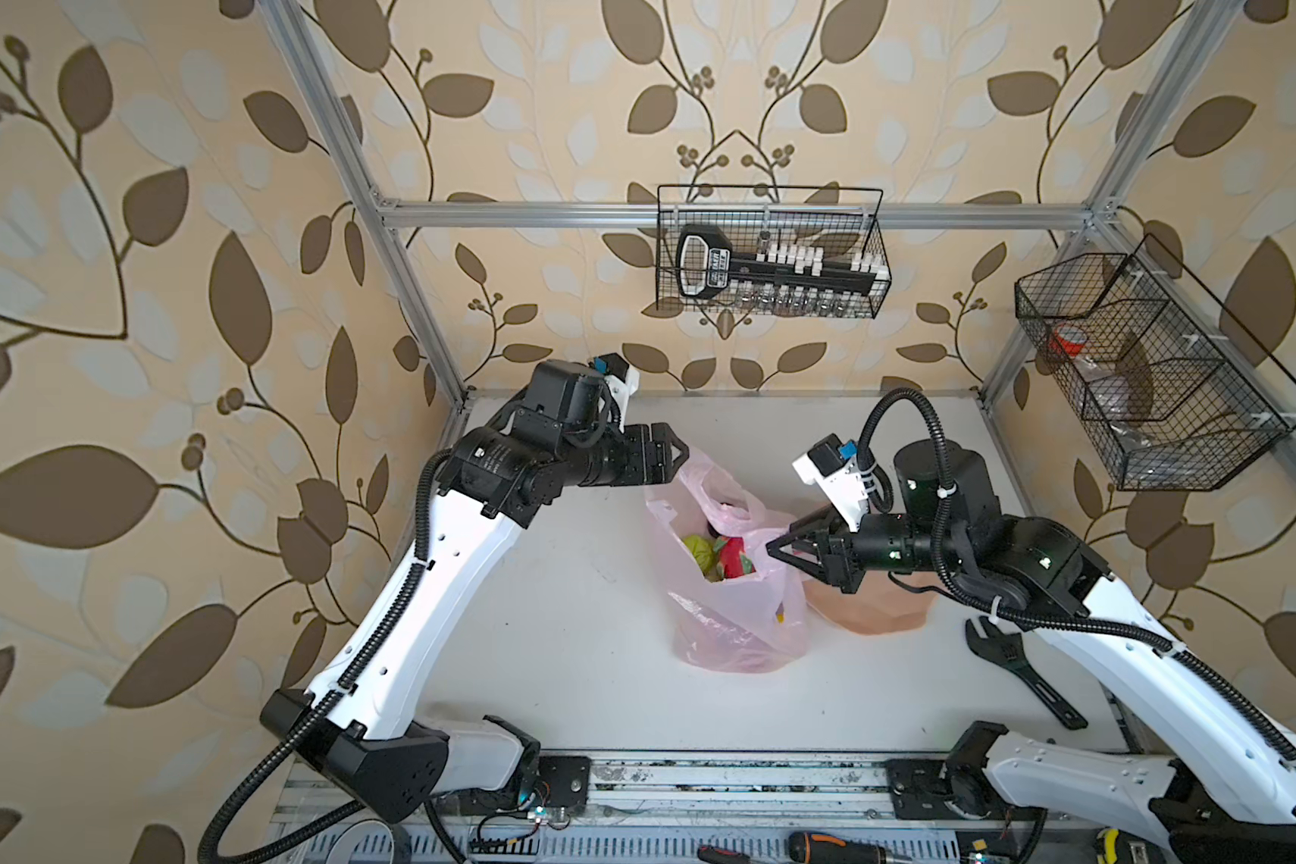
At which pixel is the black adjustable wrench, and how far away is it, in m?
(992, 647), 0.868 m
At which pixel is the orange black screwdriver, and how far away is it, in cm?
(806, 846), 68.7 cm
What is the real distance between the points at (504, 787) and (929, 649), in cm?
63.6
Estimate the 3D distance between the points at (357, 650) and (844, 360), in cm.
103.7
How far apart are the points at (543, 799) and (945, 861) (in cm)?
52.1
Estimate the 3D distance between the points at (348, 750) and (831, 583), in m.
0.422
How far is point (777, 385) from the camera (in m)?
1.246
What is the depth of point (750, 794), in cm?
76.7
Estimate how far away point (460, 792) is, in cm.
56.0
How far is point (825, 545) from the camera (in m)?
0.553
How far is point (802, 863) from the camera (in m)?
0.688
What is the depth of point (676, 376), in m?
1.230
